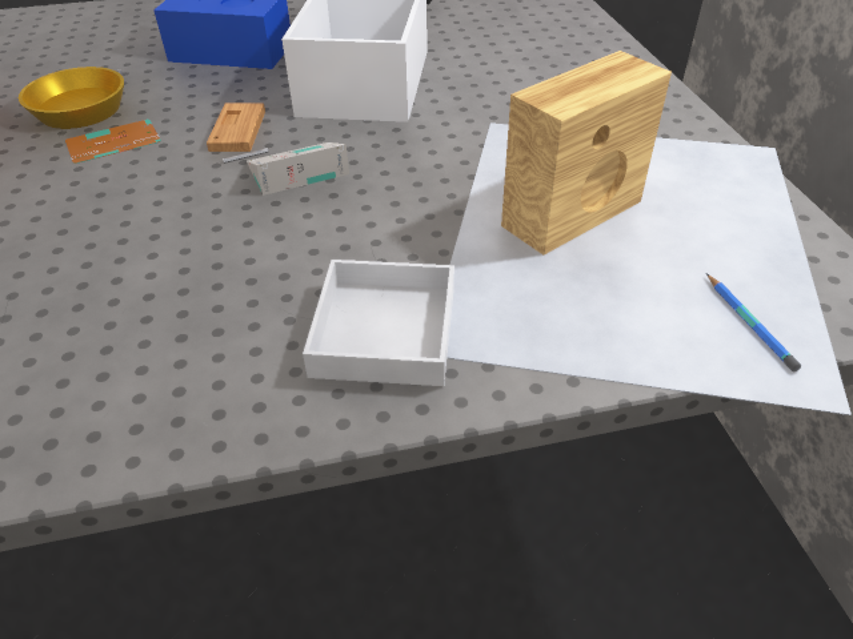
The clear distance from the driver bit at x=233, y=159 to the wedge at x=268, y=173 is 5 mm.
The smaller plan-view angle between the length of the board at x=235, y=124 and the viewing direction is 2°.
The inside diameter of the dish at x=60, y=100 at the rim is 99 mm.
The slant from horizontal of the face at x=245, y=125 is 1°.
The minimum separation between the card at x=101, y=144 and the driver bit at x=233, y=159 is 84 mm.
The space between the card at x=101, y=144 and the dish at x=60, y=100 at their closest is 16 mm.
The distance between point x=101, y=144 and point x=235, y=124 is 134 mm.
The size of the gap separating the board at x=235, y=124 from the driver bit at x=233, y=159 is 7 mm.
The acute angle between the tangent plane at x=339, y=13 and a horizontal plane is 90°.
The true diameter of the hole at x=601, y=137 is 19 mm.
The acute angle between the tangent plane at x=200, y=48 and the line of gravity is 0°.
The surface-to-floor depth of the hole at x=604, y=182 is 8 mm.
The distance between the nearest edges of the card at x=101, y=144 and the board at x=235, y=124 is 54 mm.
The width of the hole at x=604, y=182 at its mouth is 54 mm.
